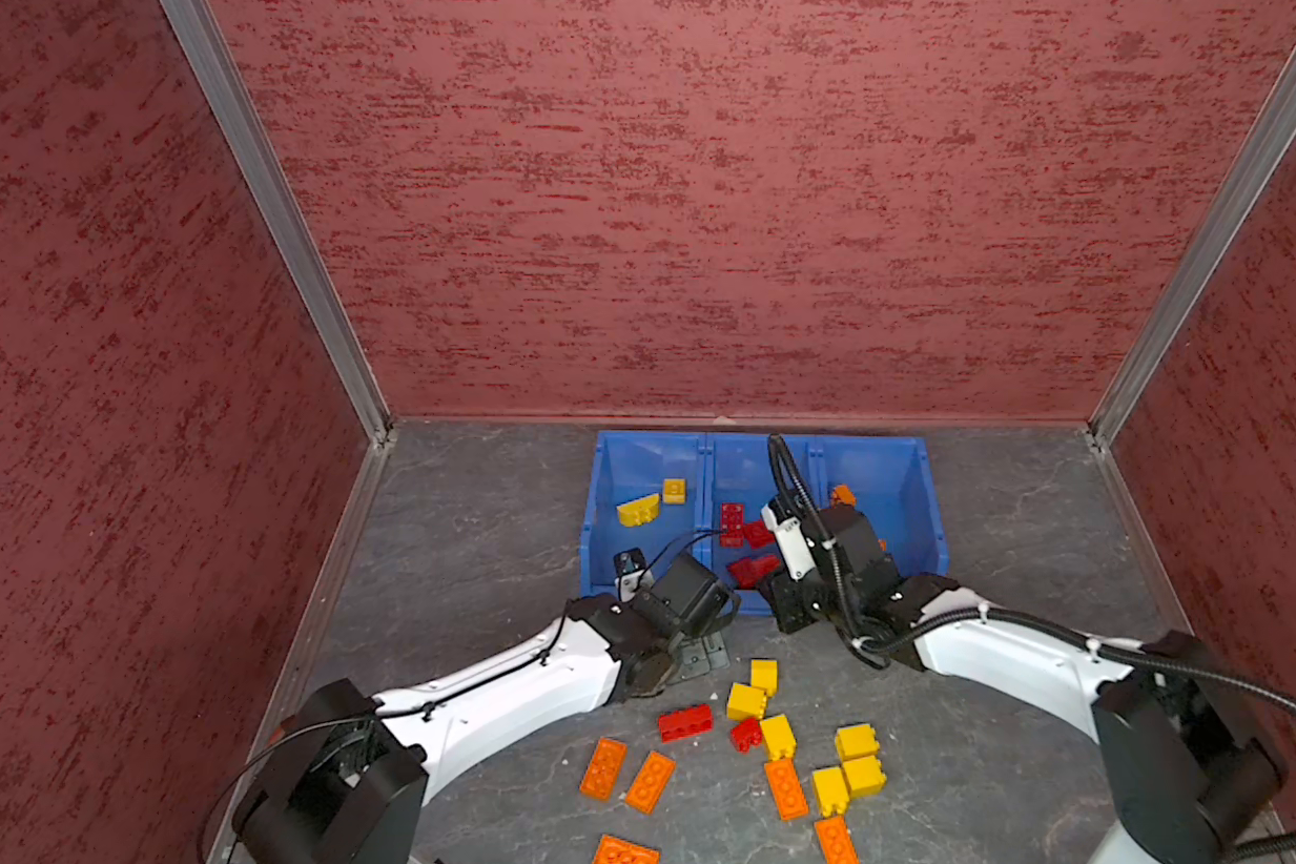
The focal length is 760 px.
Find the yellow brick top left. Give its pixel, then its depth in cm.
(631, 514), 109.5 cm
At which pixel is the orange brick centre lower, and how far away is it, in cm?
(785, 781), 87.2 cm
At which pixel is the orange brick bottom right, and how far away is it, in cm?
(844, 861), 81.7 cm
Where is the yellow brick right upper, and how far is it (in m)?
(854, 741), 0.887 m
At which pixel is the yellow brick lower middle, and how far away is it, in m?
(830, 782), 0.853 m
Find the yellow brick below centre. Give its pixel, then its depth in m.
(781, 741), 0.886 m
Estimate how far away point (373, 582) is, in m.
1.055
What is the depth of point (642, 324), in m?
1.117
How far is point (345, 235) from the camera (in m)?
1.021
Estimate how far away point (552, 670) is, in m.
0.553
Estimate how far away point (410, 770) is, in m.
0.440
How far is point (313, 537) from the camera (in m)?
1.100
